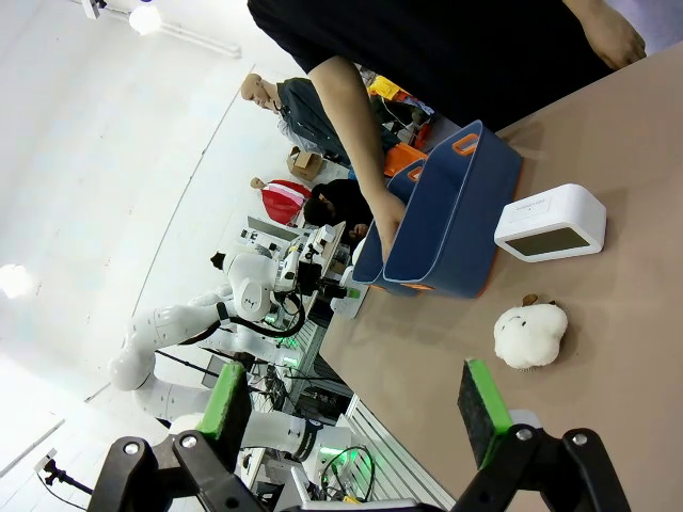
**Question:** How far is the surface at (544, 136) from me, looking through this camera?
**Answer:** Close to 52.4 centimetres.

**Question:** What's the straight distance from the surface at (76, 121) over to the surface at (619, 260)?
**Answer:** Estimated: 440.0 centimetres.

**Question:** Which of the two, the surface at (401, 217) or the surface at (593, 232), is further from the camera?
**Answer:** The surface at (401, 217) is the more distant one.

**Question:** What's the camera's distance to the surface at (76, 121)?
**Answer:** About 314.8 centimetres from the camera.

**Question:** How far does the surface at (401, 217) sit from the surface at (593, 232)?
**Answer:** About 45.3 centimetres.

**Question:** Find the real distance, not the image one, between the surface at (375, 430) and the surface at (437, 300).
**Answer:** I'd say 49.8 centimetres.

